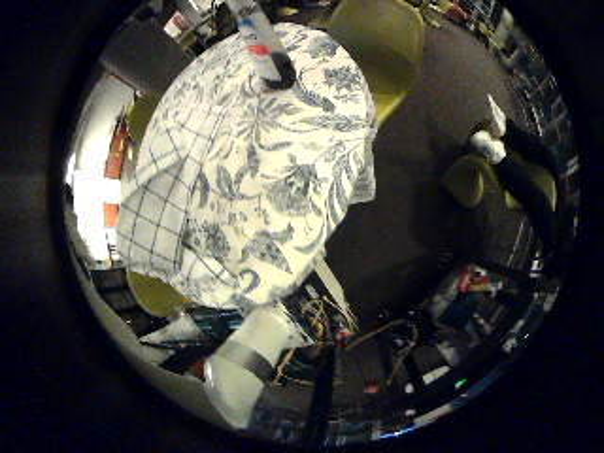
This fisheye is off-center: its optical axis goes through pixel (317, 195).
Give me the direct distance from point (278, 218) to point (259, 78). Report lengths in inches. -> About 12.1 in apart.
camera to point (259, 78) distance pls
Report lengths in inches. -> Estimated at 10.0 in.
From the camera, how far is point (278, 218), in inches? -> Maybe 8.3 in.
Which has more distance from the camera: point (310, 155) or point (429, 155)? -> Point (429, 155) is further away.
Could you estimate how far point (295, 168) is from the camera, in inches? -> Depth: 8.6 in.
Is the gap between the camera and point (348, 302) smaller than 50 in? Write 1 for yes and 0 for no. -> 1
